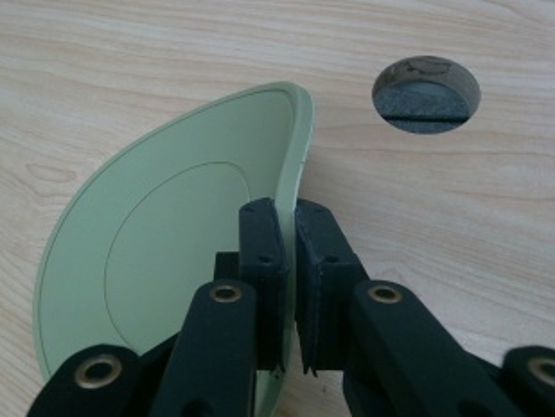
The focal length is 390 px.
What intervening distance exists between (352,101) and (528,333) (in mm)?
125

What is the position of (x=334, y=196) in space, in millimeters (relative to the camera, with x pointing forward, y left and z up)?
(180, -26, 5)

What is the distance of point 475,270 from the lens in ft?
0.522

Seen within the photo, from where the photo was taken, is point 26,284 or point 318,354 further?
point 26,284

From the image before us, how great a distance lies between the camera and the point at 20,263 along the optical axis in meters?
0.188

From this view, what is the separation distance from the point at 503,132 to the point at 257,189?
0.118 meters

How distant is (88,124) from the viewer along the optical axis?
22.3 cm

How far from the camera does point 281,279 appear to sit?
76mm

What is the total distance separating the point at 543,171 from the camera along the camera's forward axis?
0.567 feet

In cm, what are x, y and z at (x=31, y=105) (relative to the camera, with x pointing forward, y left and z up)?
(23.8, 15.8, 6.6)

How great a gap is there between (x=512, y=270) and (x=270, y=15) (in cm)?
19.1

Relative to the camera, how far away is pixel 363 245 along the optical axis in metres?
0.168

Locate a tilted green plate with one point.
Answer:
(164,252)

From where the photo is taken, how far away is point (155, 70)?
0.769 feet

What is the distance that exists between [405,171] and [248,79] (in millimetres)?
100

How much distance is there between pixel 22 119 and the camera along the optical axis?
0.233 m

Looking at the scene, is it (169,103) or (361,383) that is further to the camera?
(169,103)
